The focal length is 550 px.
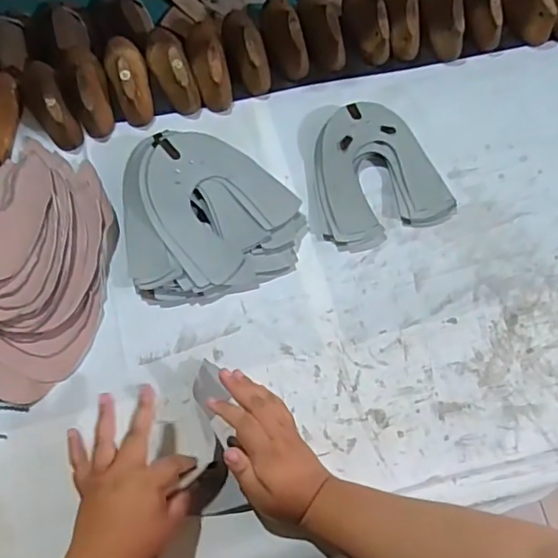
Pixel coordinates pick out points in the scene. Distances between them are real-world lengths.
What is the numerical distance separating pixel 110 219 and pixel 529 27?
0.636 metres

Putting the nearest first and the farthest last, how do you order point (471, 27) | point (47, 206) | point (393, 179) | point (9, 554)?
point (9, 554) → point (47, 206) → point (393, 179) → point (471, 27)

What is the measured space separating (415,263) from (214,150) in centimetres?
27.9

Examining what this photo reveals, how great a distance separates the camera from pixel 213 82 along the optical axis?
2.345ft

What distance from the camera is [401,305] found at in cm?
66.2

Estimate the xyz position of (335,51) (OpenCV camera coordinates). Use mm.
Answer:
(73, -295, 749)

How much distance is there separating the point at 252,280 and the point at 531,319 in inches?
13.13

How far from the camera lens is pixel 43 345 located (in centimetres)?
61.3

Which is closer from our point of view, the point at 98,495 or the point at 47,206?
the point at 98,495

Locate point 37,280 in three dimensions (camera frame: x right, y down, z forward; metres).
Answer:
(-0.264, 0.002, 0.604)

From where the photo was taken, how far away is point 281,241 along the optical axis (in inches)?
26.25

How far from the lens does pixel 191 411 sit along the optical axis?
1.964 feet

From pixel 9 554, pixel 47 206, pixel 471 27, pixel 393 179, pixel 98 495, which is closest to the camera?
pixel 98 495

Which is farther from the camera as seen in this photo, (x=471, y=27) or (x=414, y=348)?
(x=471, y=27)

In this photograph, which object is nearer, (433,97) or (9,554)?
(9,554)

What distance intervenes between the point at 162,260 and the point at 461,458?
397 millimetres

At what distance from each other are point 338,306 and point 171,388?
216 mm

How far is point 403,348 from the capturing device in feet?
2.106

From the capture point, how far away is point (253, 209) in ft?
2.188

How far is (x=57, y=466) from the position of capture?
0.572m

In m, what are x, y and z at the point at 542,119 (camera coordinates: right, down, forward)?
(0.355, -0.213, 0.771)

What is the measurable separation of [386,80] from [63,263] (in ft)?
1.637

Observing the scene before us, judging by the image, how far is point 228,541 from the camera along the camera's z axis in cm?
55.1
